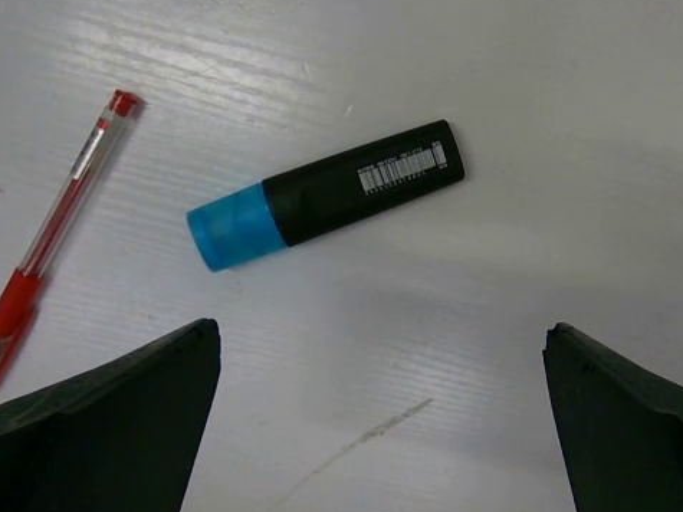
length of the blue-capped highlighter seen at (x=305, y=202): 10.5 cm.
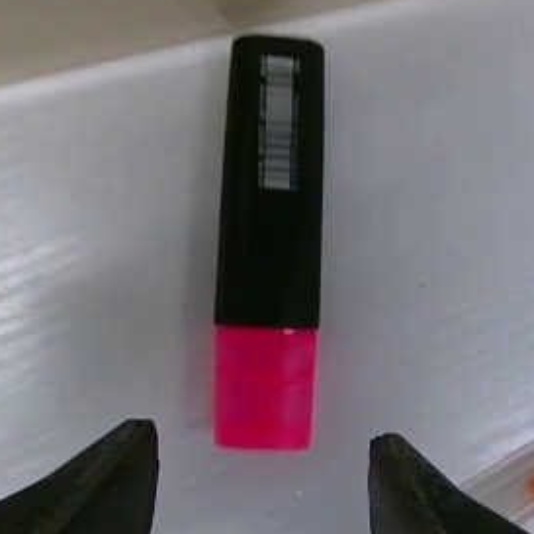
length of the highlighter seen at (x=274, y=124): 10.4 cm.
